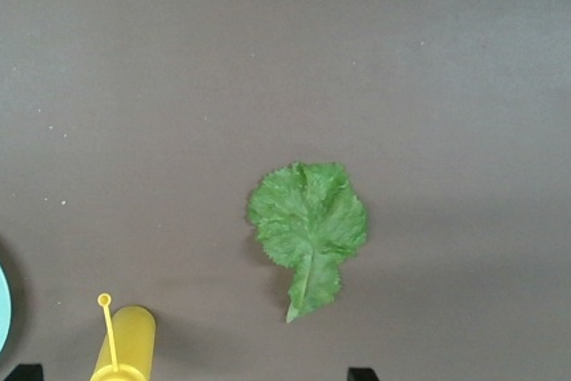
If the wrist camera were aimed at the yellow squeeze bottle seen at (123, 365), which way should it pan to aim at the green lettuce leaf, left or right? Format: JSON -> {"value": "right"}
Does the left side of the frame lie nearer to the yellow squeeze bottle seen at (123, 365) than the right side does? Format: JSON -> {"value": "yes"}
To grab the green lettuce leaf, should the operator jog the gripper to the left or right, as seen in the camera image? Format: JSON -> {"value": "right"}
